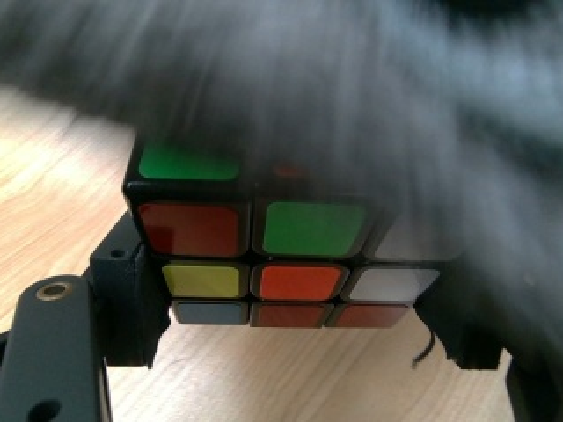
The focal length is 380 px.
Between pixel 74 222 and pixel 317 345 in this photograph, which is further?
pixel 74 222

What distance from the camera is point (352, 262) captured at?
0.276 ft

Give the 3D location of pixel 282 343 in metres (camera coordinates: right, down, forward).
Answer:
(0.000, 0.049, 0.141)

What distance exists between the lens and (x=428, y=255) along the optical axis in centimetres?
8.4

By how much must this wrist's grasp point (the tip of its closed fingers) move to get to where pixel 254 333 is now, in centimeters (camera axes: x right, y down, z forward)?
(-1.0, 3.8, 2.9)

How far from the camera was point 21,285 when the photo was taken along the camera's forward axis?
0.514 ft

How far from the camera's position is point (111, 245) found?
7.5 cm

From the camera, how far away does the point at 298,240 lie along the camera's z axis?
3.05 inches

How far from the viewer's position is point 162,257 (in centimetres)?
7.9

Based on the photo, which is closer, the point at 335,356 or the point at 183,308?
the point at 183,308

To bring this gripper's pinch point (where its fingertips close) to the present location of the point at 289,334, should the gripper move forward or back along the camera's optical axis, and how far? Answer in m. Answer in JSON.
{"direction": "forward", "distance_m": 0.028}

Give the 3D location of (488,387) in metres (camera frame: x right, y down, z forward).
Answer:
(0.067, 0.058, 0.131)

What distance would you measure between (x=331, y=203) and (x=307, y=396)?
8.9 cm

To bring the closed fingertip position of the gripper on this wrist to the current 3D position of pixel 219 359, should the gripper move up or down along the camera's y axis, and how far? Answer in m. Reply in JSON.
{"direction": "down", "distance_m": 0.047}

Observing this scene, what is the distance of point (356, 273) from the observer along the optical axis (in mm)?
87

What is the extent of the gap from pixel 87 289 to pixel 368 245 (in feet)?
0.183

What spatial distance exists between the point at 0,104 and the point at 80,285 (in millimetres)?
215

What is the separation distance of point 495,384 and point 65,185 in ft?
0.653

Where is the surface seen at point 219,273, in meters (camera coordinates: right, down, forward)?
(-0.014, 0.014, 0.084)

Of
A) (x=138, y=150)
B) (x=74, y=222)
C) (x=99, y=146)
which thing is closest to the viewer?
(x=138, y=150)

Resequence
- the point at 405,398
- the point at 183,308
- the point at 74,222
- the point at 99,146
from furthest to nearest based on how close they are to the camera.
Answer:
the point at 99,146 → the point at 74,222 → the point at 405,398 → the point at 183,308

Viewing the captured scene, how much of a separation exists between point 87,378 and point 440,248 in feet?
0.227

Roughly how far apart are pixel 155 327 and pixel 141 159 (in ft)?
0.133

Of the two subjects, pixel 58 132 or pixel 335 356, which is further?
pixel 58 132

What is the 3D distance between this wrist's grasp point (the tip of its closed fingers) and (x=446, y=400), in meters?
0.079

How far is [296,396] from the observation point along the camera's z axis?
13.1cm

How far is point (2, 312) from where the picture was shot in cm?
15.1
